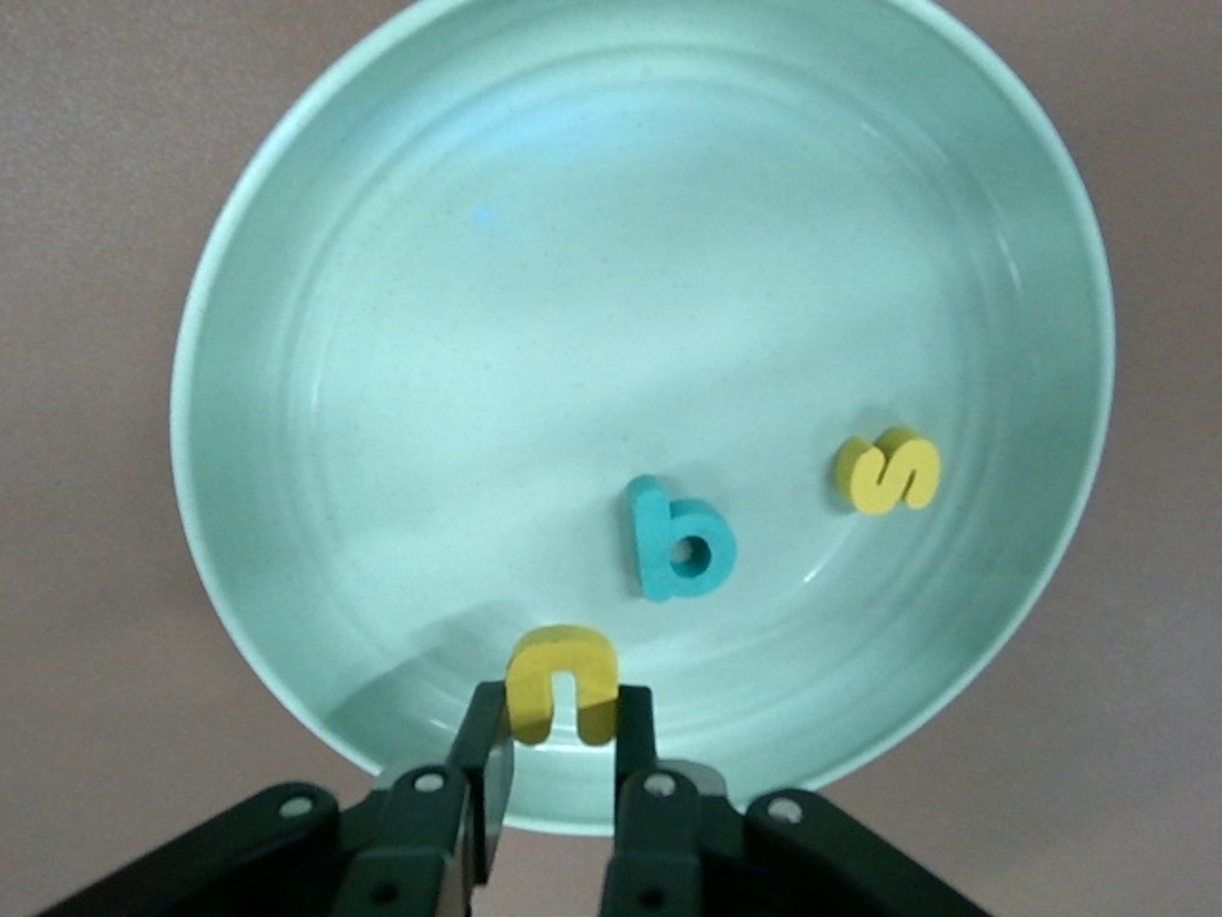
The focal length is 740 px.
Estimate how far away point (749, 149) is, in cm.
15.3
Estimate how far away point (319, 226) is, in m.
0.14
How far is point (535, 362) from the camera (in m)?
0.17
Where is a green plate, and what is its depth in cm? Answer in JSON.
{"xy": [558, 249], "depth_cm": 15.6}
